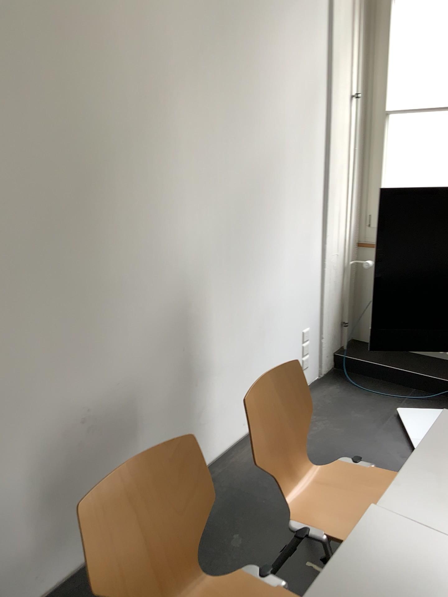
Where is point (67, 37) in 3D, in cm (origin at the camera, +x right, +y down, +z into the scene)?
(-51, -83, 162)

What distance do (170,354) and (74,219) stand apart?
81cm

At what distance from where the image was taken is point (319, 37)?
2887mm

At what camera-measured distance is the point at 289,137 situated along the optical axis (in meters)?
2.79

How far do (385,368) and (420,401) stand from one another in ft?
1.41

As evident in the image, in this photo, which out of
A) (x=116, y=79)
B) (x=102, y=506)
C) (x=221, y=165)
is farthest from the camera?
(x=221, y=165)

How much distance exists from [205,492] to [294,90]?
2177mm

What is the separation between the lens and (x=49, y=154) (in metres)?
1.63

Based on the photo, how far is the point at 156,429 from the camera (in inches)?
89.6

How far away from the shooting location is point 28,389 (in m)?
1.70

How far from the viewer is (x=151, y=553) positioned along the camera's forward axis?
1350mm

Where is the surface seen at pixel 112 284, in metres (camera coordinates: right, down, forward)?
(-0.43, -0.03, 1.93)

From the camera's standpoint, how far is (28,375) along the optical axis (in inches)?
66.7

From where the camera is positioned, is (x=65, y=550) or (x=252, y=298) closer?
(x=65, y=550)

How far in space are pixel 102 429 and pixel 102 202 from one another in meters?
0.90

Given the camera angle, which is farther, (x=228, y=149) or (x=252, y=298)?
(x=252, y=298)

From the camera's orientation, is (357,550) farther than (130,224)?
No

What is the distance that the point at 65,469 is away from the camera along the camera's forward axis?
6.17 ft

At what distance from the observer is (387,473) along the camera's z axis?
1896 millimetres

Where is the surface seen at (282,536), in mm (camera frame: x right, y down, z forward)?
(254, 1046, 2123)

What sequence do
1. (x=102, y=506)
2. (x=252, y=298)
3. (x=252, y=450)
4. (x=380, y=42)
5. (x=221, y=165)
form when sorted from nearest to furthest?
(x=102, y=506), (x=252, y=450), (x=221, y=165), (x=252, y=298), (x=380, y=42)

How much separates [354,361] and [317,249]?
0.97m

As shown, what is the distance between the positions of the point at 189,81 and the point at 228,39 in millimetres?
348
